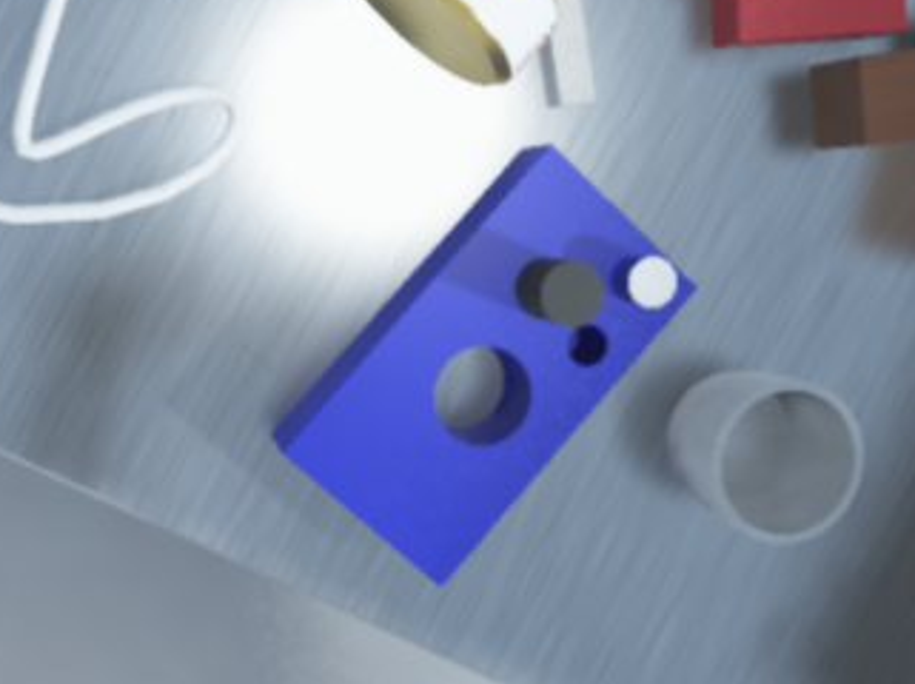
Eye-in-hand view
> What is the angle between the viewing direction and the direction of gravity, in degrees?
17 deg
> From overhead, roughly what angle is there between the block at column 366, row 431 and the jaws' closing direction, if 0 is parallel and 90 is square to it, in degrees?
48 deg
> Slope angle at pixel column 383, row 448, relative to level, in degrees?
0 deg
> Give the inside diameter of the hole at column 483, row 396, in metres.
0.04 m
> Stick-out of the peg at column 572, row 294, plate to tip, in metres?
0.03 m
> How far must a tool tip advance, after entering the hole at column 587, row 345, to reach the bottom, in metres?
0.03 m
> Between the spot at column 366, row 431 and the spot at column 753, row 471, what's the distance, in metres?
0.19 m
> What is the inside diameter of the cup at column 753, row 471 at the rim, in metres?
0.06 m
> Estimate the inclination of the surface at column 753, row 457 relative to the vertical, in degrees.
90 deg
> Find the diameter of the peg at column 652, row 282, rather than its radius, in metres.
0.02 m
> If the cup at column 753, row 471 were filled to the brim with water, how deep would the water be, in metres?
0.04 m
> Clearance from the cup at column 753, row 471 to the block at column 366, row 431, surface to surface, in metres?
0.04 m
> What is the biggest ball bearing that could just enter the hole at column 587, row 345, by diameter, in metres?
0.02 m
